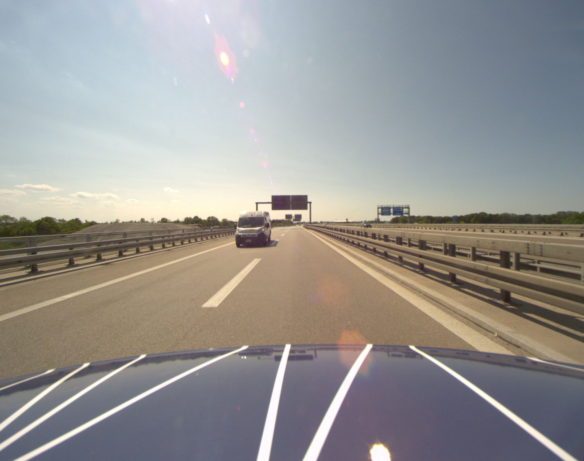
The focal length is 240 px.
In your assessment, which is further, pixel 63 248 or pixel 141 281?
pixel 63 248

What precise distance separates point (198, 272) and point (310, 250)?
6857 millimetres

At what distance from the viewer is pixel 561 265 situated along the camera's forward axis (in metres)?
2.95

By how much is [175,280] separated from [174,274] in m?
1.07

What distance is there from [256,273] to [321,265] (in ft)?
8.18

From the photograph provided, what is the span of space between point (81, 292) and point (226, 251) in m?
8.48

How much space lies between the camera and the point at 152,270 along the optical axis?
9.19 metres

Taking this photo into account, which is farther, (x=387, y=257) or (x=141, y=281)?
(x=387, y=257)

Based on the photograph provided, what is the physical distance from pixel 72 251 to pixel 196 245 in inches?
376

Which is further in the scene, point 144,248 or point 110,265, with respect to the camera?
point 144,248

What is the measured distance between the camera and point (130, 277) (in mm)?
8035

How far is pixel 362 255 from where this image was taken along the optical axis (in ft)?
35.8

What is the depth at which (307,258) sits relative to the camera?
10.9 meters

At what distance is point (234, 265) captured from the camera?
31.7ft

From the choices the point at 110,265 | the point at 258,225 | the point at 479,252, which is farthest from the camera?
the point at 258,225

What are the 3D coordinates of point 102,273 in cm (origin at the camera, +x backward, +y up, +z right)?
(-885, -157, -701)

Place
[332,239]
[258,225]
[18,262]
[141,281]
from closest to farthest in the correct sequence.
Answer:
[141,281], [18,262], [258,225], [332,239]

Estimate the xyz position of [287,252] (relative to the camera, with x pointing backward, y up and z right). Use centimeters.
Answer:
(-1298, -119, -26)

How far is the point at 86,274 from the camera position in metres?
8.78

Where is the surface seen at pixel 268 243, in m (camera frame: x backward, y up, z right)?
(-19.19, -1.00, -1.89)

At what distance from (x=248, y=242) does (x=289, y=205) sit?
51.8 m

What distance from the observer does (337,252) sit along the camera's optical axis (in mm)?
12528

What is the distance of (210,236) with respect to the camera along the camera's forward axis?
2373 cm
